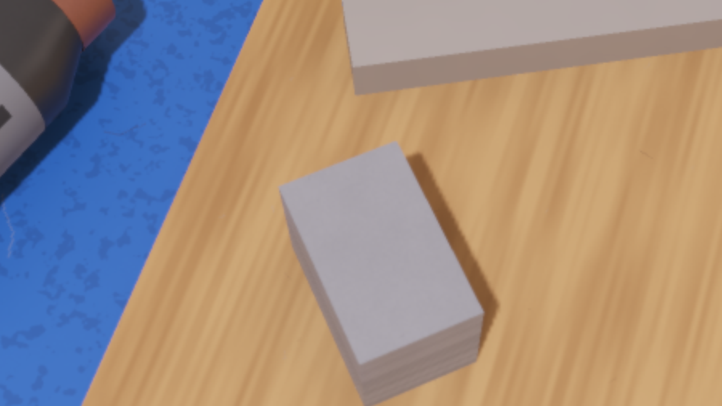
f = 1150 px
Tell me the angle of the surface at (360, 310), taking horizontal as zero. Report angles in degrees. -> 0°
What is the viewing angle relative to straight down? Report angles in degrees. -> 28°
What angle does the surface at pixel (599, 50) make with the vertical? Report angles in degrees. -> 0°
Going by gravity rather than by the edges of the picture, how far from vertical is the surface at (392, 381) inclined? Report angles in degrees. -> 0°
